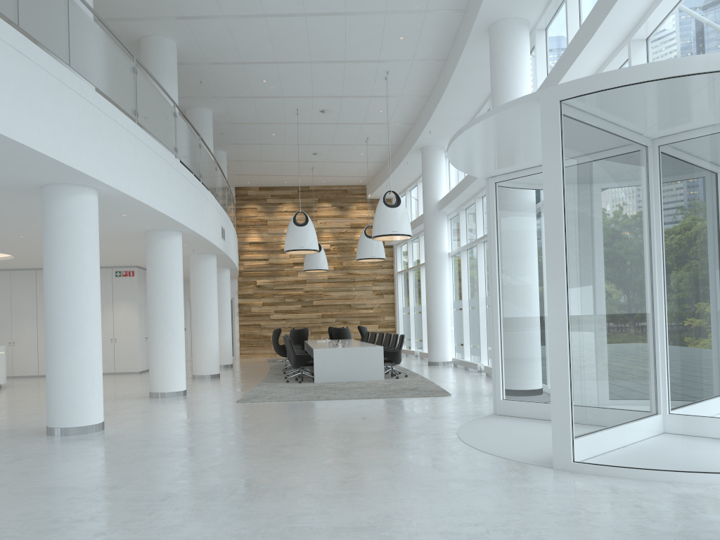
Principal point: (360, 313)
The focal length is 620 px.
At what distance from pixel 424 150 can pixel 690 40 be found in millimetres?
12079

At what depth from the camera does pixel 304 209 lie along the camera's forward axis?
2451cm

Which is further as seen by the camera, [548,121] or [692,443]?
[548,121]

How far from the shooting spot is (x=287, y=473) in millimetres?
5350

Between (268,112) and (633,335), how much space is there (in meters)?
13.0

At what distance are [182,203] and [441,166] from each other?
28.6 ft

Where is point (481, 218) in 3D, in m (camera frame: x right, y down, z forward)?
(2.96, -2.30, 15.14)

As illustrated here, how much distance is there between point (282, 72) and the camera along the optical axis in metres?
13.4

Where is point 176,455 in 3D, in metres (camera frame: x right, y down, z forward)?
(-1.84, 1.43, 6.27)

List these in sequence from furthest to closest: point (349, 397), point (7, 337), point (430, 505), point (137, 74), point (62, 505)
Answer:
point (7, 337) > point (349, 397) > point (137, 74) > point (62, 505) > point (430, 505)

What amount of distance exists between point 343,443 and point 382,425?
1.13 m

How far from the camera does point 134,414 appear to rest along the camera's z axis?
9.35 metres

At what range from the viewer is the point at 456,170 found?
17.5 m

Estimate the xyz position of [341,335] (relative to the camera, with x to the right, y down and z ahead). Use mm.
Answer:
(-606, 710, 20276)

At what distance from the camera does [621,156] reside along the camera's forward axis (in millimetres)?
4866

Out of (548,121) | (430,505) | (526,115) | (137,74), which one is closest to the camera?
(430,505)

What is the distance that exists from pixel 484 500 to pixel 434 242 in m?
13.5

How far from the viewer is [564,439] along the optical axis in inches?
202

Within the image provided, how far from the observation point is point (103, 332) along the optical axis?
1785cm

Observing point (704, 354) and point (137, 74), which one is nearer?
point (704, 354)

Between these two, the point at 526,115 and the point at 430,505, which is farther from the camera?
the point at 526,115

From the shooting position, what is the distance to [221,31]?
11.5 m

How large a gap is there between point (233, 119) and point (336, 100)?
9.80ft
